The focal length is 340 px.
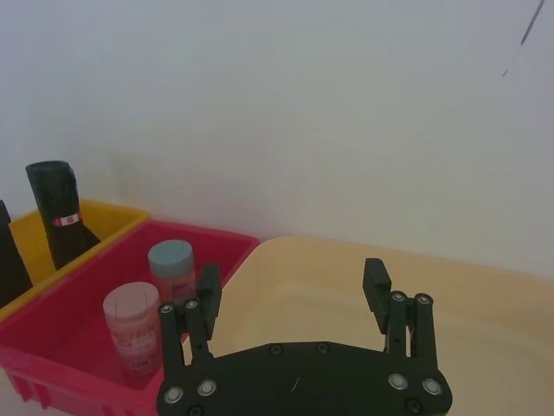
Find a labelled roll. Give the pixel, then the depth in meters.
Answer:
(56, 213), 0.425 meters

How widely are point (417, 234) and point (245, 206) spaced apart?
21.7cm

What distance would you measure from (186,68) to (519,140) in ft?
1.170

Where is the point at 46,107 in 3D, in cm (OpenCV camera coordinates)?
(-34.3, -14.8, 49.6)

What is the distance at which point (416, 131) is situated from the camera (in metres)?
0.337

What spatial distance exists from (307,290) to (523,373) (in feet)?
0.790

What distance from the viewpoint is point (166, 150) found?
1.511 ft

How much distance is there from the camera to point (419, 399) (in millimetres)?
95

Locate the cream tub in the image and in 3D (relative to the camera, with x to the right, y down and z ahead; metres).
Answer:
(485, 295), at (0.228, 0.097, 0.372)

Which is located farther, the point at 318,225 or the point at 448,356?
the point at 318,225

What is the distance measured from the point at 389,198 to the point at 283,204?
0.129m

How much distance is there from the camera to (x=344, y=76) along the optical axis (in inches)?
13.35

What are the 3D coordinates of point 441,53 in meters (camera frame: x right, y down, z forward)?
(0.145, -0.138, 0.300)

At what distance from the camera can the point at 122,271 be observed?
440 millimetres

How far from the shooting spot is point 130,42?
1.339 ft

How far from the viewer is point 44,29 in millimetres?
438

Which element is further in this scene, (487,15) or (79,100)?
(79,100)

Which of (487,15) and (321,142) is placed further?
(321,142)

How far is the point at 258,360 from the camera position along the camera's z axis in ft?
0.356
